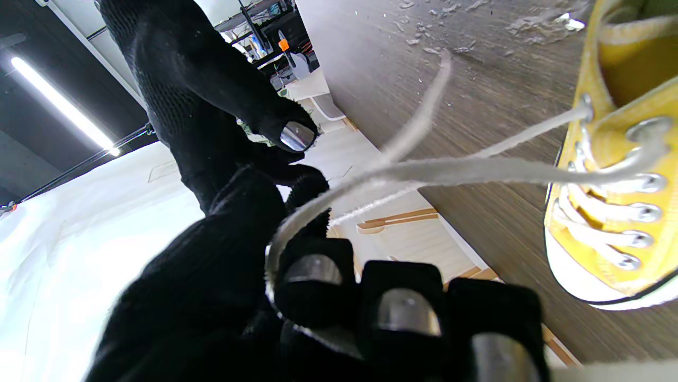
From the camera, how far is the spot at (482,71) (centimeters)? 25.6 cm
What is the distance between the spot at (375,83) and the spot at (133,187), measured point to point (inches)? 26.2 in
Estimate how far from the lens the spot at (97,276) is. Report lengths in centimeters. 56.3 cm
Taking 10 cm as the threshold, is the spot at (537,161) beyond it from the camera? yes
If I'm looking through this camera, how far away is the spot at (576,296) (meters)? 0.184 m
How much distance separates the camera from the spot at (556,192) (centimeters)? 16.2 cm
